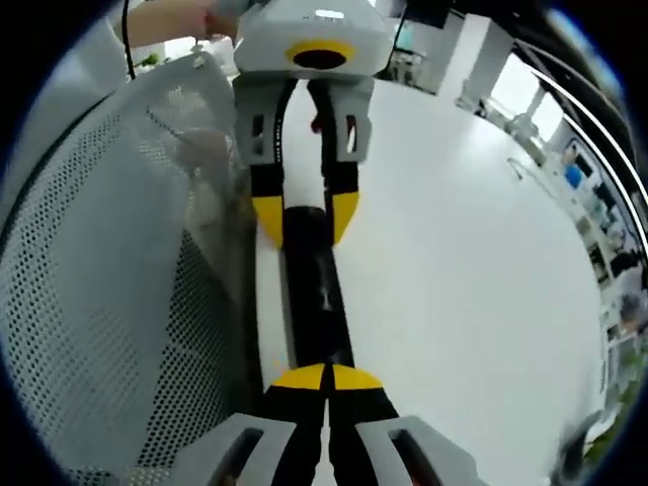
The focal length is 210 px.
Of the spot at column 316, row 99 and the spot at column 385, row 301, which is a longer way from the camera? spot at column 385, row 301
For the spot at column 405, row 88 and the spot at column 356, row 197, whose distance to the camera is larger? spot at column 405, row 88
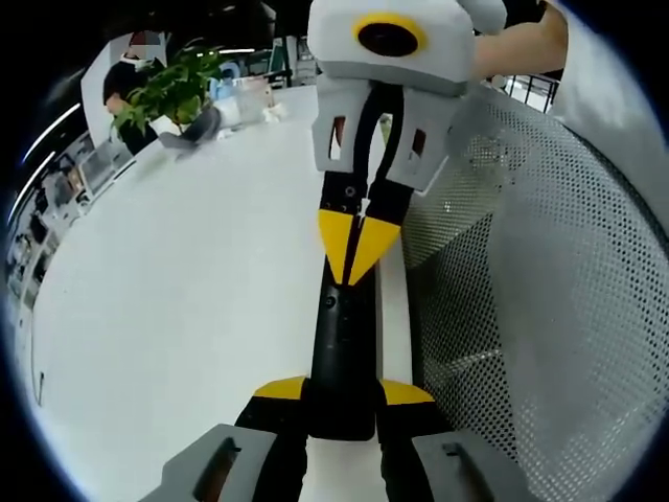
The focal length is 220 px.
Of the spot at column 444, row 406 and the spot at column 221, row 257, which is a longer way from the camera? spot at column 221, row 257
For the spot at column 191, row 176 and the spot at column 431, row 382, whose distance to the camera is larger? spot at column 191, row 176
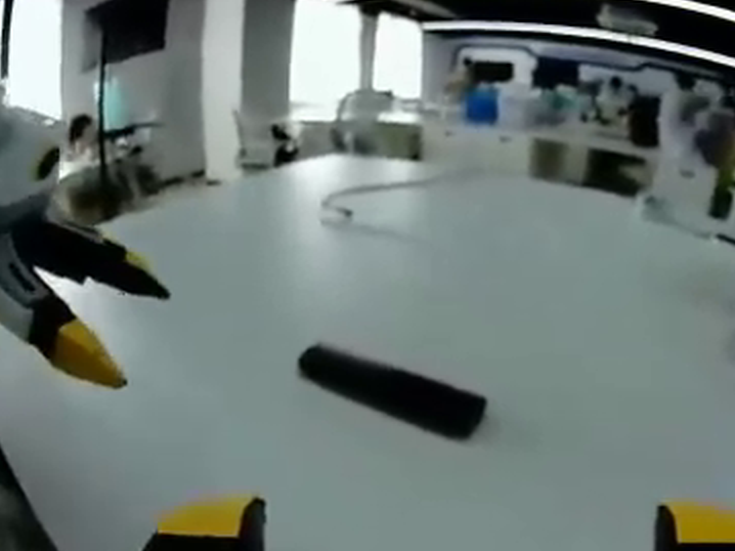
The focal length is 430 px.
Of the spot at column 453, row 371 and the spot at column 197, row 461, which is a longer way from the camera? spot at column 453, row 371
For the spot at column 242, row 60 and the spot at column 688, row 476, whose distance to the camera is larger? spot at column 242, row 60
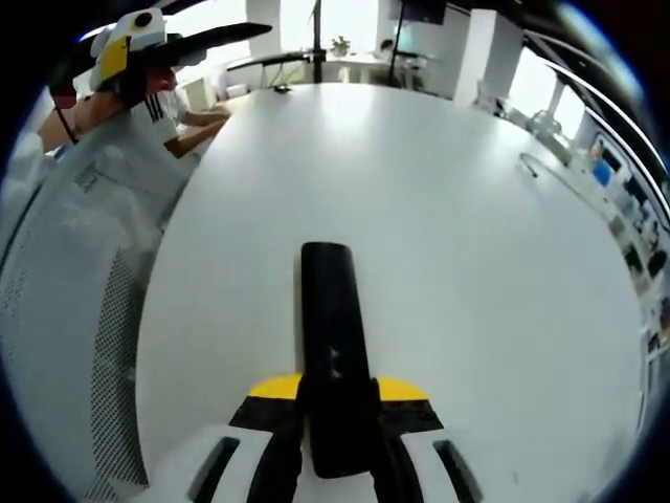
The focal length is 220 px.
Of the spot at column 353, row 87 and the spot at column 356, row 312, which is a longer way from the camera? spot at column 353, row 87
For the spot at column 485, row 307 and the spot at column 494, row 221, whose distance to the camera is larger? spot at column 494, row 221
